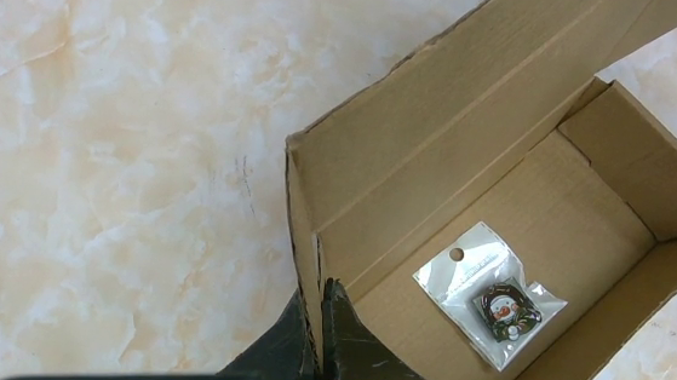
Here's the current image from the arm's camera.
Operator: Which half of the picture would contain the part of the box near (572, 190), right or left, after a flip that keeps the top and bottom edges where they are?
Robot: Left.
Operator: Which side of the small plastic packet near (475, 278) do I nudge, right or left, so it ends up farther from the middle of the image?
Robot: Left.
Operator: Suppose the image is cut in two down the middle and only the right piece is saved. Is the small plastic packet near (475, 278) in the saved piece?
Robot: Yes.
